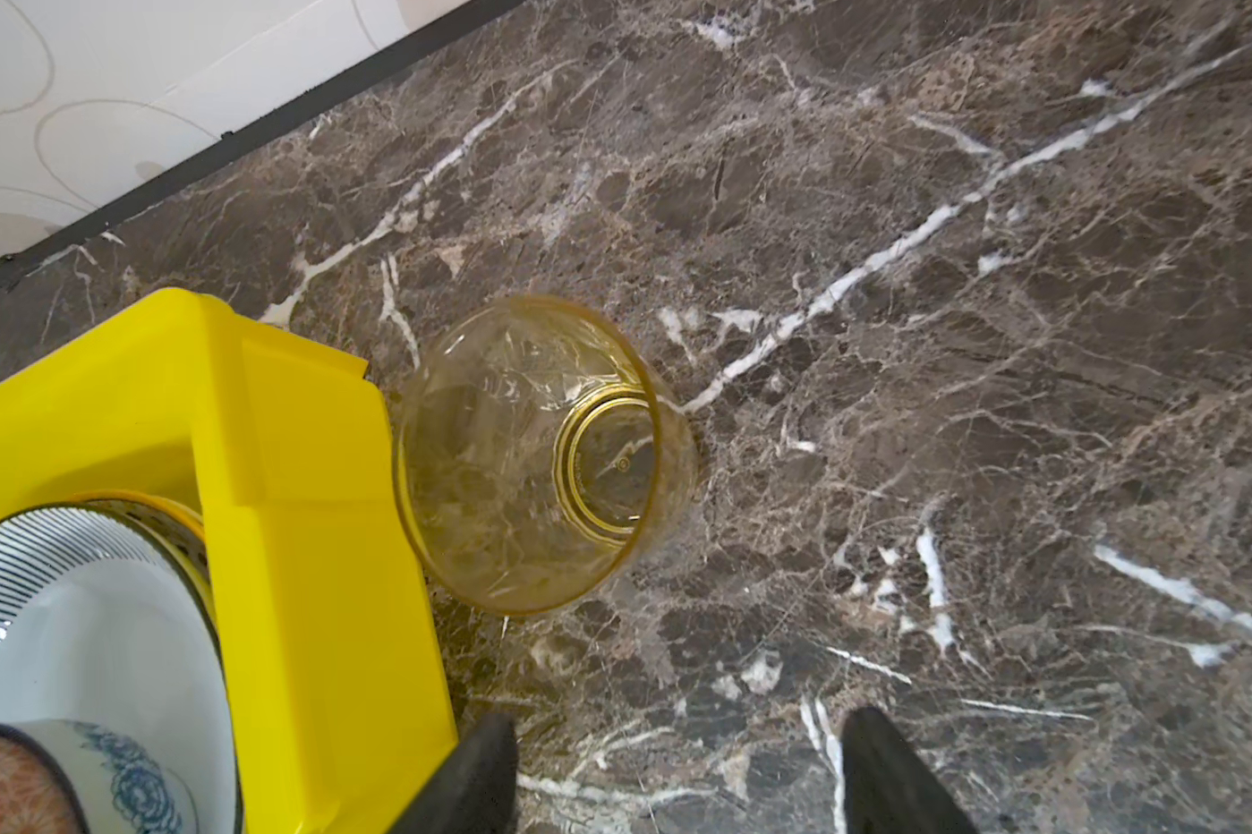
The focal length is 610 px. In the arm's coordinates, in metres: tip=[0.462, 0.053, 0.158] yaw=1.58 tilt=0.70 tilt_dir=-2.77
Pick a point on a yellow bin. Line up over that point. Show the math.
Yellow bin: at (194, 407)
Going straight down, the gripper lands at: (780, 606)
Offset right in the image ≈ -0.170 m
Offset up in the image ≈ 0.065 m
Image right, in the arm's axes = (cos(yaw), sin(yaw)) = (cos(1.58), sin(1.58)) = (-0.009, 1.000)
Image up, in the arm's axes = (-sin(yaw), cos(yaw)) = (-1.000, -0.009)
Move = offset right × image right + offset up × image up = -0.170 × (-0.009, 1.000) + 0.065 × (-1.000, -0.009) = (-0.063, -0.171) m
New position = tip + move = (0.462, 0.053) + (-0.063, -0.171) = (0.399, -0.118) m
Length of the move = √((-0.063)² + (-0.171)²) = 0.182 m
Lined up before moving (within 0.02 m)? 0.182 ≥ 0.02, so no
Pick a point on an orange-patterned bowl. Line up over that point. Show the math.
Orange-patterned bowl: at (15, 821)
Going straight down, the gripper lands at: (780, 606)
Offset right in the image ≈ -0.214 m
Offset up in the image ≈ -0.049 m
Image right, in the arm's axes = (cos(yaw), sin(yaw)) = (cos(1.58), sin(1.58)) = (-0.009, 1.000)
Image up, in the arm's axes = (-sin(yaw), cos(yaw)) = (-1.000, -0.009)
Move = offset right × image right + offset up × image up = -0.214 × (-0.009, 1.000) + (-0.049) × (-1.000, -0.009) = (0.051, -0.214) m
New position = tip + move = (0.462, 0.053) + (0.051, -0.214) = (0.513, -0.161) m
Length of the move = √(0.051² + (-0.214)²) = 0.220 m
Lined up before moving (within 0.02 m)? 0.220 ≥ 0.02, so no
